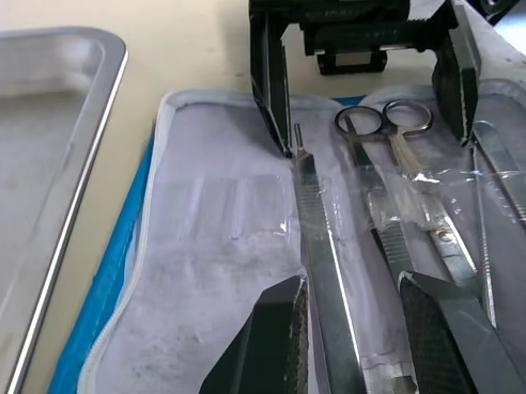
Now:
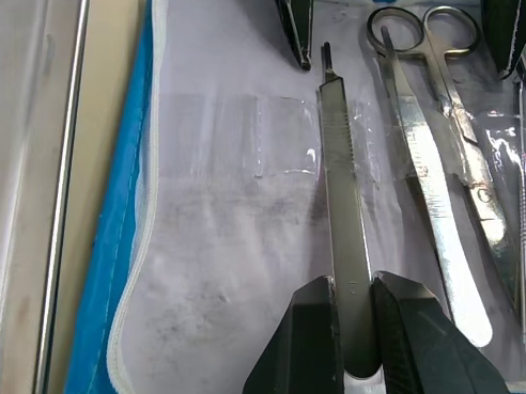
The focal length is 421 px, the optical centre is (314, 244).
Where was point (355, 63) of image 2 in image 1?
[326, 150]
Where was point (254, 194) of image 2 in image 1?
[231, 254]
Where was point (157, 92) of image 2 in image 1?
[156, 182]
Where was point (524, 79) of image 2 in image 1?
[477, 145]
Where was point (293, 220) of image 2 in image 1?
[266, 273]
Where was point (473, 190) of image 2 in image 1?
[434, 233]
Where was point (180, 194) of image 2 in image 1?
[166, 256]
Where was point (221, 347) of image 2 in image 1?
[190, 381]
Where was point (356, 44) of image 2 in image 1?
[327, 136]
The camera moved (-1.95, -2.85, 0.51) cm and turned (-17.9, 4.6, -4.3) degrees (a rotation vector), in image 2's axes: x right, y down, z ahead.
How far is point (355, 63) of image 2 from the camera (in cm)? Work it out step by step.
Same point in image 1: (326, 150)
Lens distortion: small
Without the rotation = (326, 150) rotated by (17.9, -4.6, 4.3) degrees = (305, -4)
Disparity in y = -4 - 63 = -67 px
Pixels from centre = -4 - 244 = -248 px
Depth = (focal length · move down - pixels from centre · move ahead) / disparity = (421 · (-2.85) - (-248) · 0.51) / (-67) = (-1199.85 - (-126.48)) / (-67) = -1073.37 / (-67) = 16.0 cm
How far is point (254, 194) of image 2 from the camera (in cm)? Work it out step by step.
Same point in image 1: (231, 254)
Lens distortion: small
Without the rotation = (231, 254) rotated by (17.9, -4.6, 4.3) degrees = (195, 110)
Disparity in y = 110 - 194 = -84 px
Pixels from centre = 110 - 244 = -134 px
Depth = (focal length · move down - pixels from centre · move ahead) / disparity = (421 · (-2.85) - (-134) · 0.51) / (-84) = (-1199.85 - (-68.34)) / (-84) = -1131.51 / (-84) = 13.5 cm
